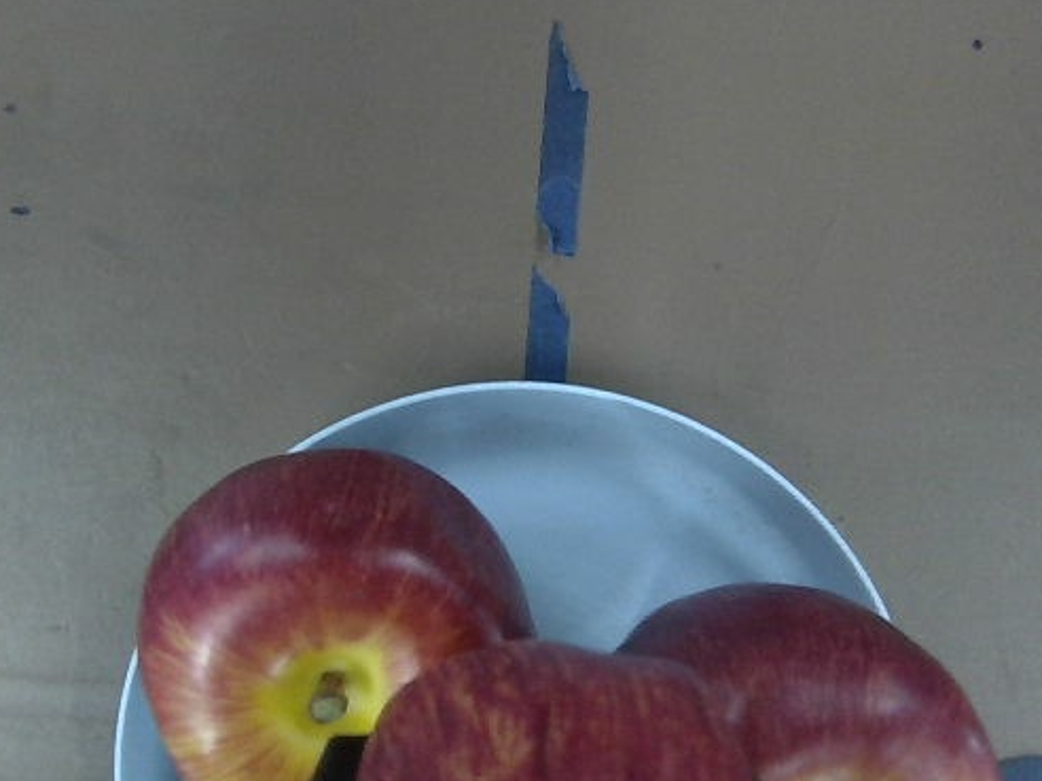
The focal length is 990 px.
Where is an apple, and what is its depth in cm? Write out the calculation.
Position in the image: (322, 576)
Endpoints: (160, 730), (459, 490)
Size in the image = sqrt((459 - 160)^2 + (730 - 490)^2) = 383 px
Real size: about 6.8 cm
Distance from the camera = focal length * real size / size in the image = 990 * 6.8 / 383 = 17.6 cm
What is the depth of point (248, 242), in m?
0.23
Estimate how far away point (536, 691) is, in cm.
12.6
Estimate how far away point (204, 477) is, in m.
0.24
